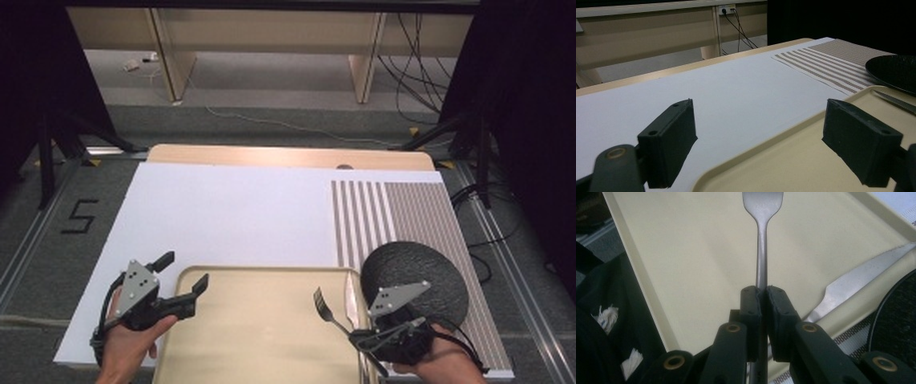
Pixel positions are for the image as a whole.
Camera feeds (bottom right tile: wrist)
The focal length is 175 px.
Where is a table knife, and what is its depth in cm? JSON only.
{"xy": [857, 279], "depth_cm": 17.3}
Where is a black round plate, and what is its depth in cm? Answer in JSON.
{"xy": [896, 315], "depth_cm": 14.0}
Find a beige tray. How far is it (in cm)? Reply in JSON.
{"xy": [687, 252], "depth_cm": 21.9}
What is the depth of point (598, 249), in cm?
120.4
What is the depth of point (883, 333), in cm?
13.7
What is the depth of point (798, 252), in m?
0.195
